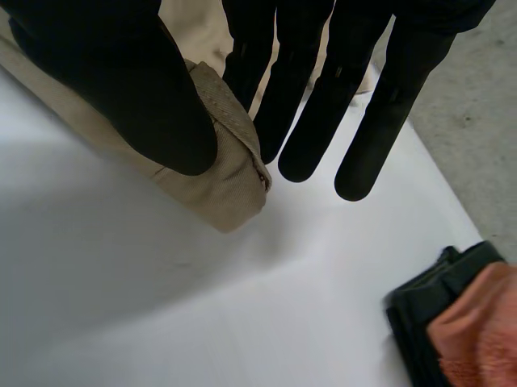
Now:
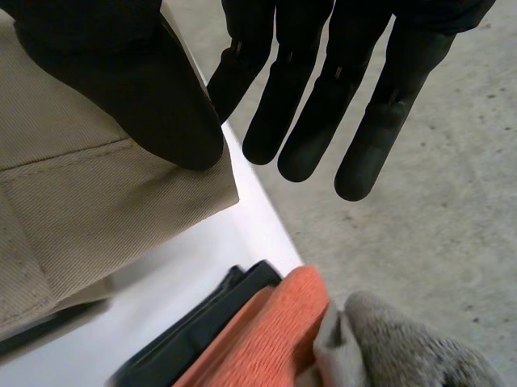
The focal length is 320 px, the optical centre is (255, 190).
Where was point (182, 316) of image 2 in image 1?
[417, 275]
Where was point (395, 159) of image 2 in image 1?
out of view
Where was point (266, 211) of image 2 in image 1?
[459, 208]
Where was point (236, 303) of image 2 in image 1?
[473, 268]
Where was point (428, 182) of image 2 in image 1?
out of view
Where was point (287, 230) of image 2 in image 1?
[482, 231]
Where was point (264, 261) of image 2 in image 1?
[486, 241]
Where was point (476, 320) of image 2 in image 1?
out of view
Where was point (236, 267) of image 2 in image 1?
[450, 247]
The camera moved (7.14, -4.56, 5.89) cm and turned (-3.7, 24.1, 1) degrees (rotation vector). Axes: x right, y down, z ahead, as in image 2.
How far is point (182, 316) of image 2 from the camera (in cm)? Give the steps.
In image 1: (417, 275)
Lens distortion: small
With the camera's turn undone = (417, 275) rotated by (3.7, -24.1, -1) degrees = (270, 244)
Parallax in x = 270 - 182 = 88 px
Pixels from centre = 270 - 255 = 15 px
Depth = (focal length × move right - pixels from centre × move ahead) / parallax = (320 × 7.14 - 15 × 5.89) / 88 = (2284.8 - 88.35) / 88 = 2196.45 / 88 = 25.0 cm
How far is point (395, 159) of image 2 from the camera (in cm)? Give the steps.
In image 1: out of view, so can't triangulate
Depth by eye ≈ 50.2 cm
